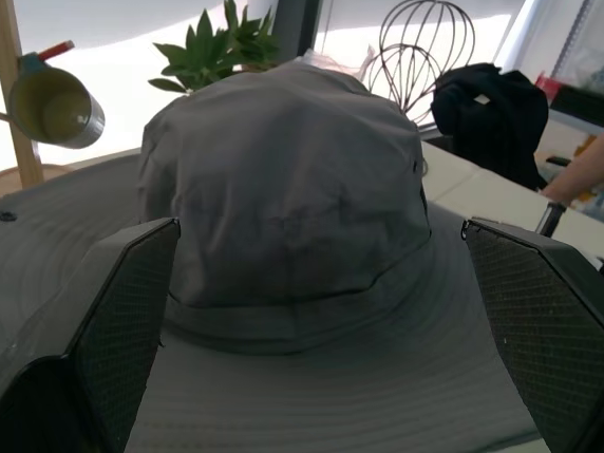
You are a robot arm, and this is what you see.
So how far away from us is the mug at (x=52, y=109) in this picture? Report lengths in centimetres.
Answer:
roughly 45.4cm
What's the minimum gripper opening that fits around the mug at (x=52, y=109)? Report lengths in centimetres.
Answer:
roughly 10.6cm
